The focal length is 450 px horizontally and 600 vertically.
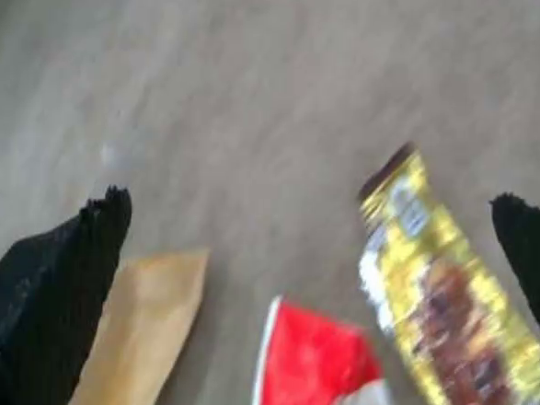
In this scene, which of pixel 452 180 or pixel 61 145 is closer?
pixel 452 180

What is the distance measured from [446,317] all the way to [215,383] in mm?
180

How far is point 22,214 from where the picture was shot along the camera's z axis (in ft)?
1.547

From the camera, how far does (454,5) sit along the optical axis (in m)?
0.408

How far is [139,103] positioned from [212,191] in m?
0.127

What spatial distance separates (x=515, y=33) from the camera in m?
0.382

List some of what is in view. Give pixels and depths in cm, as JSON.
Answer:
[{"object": "wrapper", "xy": [462, 336], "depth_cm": 30.6}]

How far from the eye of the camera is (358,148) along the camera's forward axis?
38.8cm

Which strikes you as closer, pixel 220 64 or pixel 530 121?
pixel 530 121

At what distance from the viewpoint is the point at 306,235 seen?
37.5 centimetres

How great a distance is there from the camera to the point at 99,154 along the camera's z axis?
46.9 cm

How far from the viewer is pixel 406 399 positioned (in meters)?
0.314

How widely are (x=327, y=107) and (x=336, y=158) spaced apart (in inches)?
1.64

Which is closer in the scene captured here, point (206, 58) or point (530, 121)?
point (530, 121)

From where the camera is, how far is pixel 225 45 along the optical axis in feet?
1.543

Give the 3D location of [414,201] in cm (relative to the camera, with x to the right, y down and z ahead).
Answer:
(11.0, -0.1, 33.8)

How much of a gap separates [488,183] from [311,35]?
19.7 cm

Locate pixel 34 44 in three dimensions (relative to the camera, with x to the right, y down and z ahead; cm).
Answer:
(-29.1, -14.6, 55.8)
